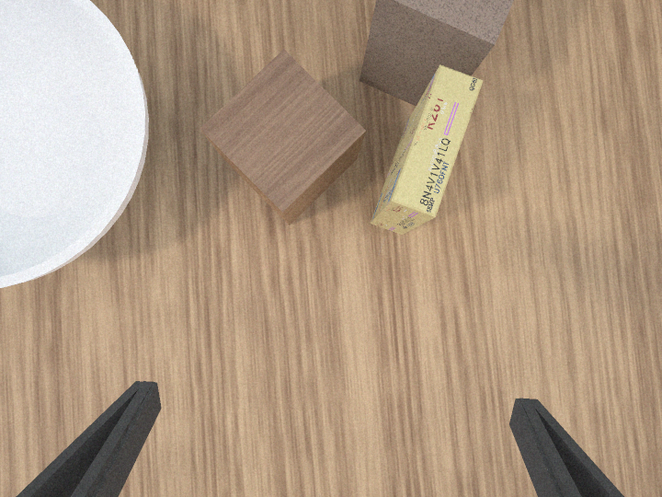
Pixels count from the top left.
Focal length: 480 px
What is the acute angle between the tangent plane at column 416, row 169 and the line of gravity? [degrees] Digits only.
90

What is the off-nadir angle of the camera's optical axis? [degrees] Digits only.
4

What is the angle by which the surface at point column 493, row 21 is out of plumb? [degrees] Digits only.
90

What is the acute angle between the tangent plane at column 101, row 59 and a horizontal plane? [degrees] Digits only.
52

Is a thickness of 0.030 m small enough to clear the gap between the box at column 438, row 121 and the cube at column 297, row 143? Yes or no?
No

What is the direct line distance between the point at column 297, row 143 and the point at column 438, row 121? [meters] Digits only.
0.063

